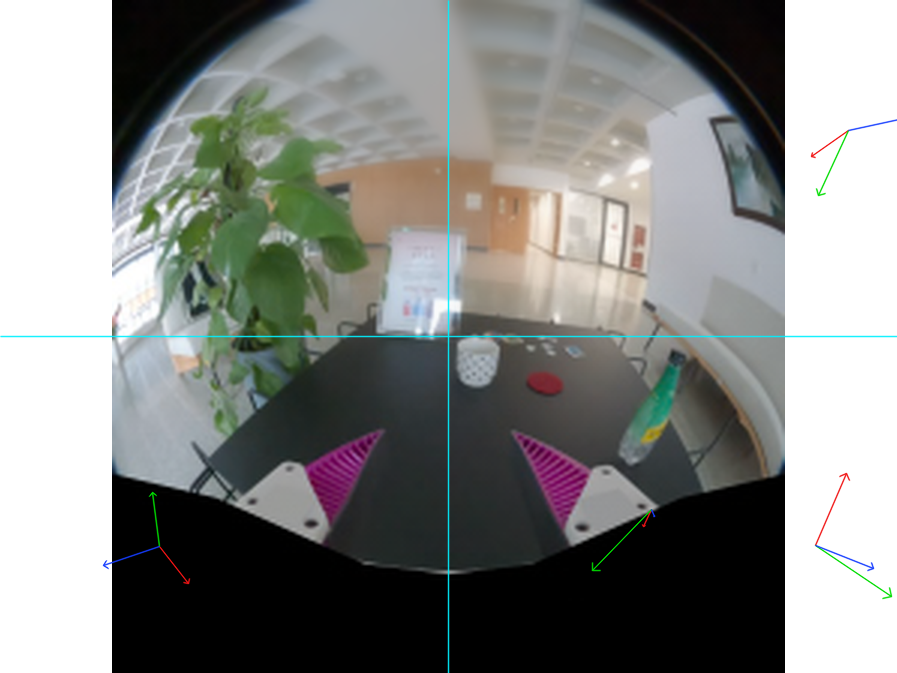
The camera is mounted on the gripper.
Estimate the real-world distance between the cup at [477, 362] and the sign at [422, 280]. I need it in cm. 34.4 cm
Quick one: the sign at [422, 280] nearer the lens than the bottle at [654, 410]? No
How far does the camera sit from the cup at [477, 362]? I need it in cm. 52.8 cm
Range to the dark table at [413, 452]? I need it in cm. 37.9 cm
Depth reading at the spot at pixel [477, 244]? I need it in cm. 672.3 cm
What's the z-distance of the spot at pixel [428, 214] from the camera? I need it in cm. 666.2 cm
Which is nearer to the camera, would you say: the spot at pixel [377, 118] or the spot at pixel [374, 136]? The spot at pixel [377, 118]
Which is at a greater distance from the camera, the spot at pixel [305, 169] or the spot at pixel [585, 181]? The spot at pixel [585, 181]
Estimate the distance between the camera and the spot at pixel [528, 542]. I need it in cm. 23.2 cm
